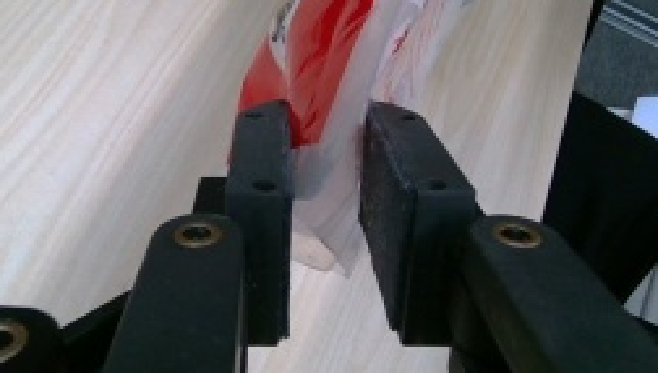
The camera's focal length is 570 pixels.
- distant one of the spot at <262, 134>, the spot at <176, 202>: spot at <176, 202>
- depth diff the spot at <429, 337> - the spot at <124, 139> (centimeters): -19.1
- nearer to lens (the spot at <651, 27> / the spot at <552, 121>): spot at <552, 121>
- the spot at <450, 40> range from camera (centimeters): 35.7
